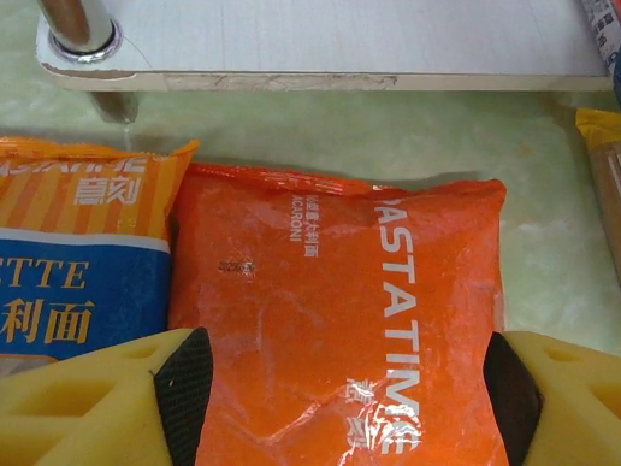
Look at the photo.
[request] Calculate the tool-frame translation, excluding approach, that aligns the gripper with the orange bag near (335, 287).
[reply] 7 millimetres to the left, 71 millimetres down
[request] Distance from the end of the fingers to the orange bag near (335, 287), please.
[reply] About 115 millimetres
